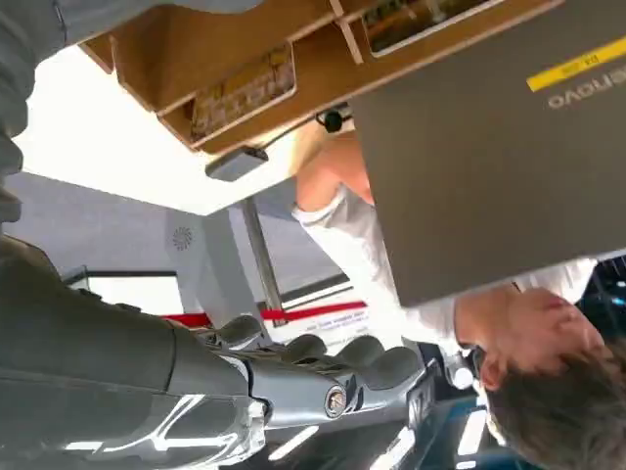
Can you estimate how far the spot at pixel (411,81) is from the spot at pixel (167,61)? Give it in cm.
23.2
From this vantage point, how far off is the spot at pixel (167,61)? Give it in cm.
21.0
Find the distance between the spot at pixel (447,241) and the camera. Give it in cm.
31.3
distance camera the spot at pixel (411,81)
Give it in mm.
372
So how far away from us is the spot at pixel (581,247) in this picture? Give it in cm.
27.3
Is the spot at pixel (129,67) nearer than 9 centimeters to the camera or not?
No
